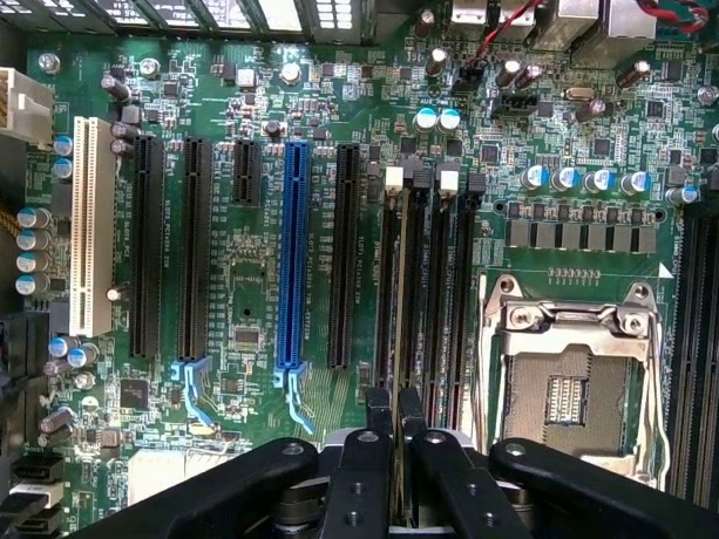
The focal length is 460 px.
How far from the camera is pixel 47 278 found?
0.189m

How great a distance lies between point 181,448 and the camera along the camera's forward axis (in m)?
0.195

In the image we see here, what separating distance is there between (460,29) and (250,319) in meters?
0.142

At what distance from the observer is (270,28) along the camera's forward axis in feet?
0.588

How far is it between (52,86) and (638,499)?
0.237 meters

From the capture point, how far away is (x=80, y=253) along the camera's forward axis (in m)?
0.176

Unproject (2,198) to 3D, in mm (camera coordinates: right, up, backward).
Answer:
(-143, 28, -181)

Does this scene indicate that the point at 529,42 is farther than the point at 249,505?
Yes

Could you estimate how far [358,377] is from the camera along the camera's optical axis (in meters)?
0.193

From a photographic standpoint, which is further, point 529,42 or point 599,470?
point 529,42

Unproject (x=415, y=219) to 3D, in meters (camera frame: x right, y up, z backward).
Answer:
(0.023, 0.020, -0.186)

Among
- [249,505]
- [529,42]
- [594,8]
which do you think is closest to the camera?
[249,505]

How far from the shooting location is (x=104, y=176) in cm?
18.0

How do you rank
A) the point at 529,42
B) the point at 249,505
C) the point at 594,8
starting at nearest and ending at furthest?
the point at 249,505 < the point at 594,8 < the point at 529,42

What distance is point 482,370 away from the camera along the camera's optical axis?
18.3 centimetres

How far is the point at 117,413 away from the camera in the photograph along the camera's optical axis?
19.4cm

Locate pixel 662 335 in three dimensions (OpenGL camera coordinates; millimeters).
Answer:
(126, -28, -191)

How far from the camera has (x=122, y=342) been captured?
193mm

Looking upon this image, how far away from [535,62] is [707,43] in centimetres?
6.8

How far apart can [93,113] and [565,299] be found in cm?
21.0

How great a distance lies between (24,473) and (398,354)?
163mm

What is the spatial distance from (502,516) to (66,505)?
201 millimetres

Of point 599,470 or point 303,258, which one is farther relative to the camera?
point 303,258
